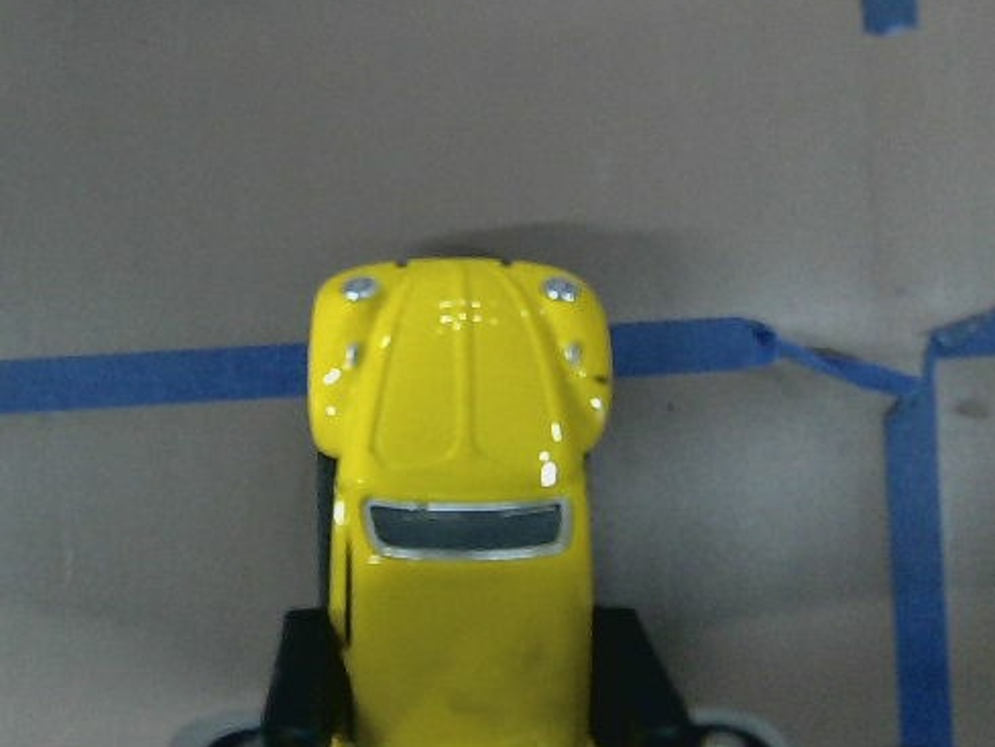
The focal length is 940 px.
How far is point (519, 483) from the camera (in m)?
0.14
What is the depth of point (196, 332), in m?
0.18
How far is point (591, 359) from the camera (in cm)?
14.7
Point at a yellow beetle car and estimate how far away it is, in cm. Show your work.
Location: (460, 373)
Endpoints: (330, 530), (589, 530)
Size in the image = 589 − 330 = 259 px
Actual size ≈ 3.8 cm
Distance = focal length × actual size ÷ size in the image = 940 × 3.8 ÷ 259 = 13.8 cm
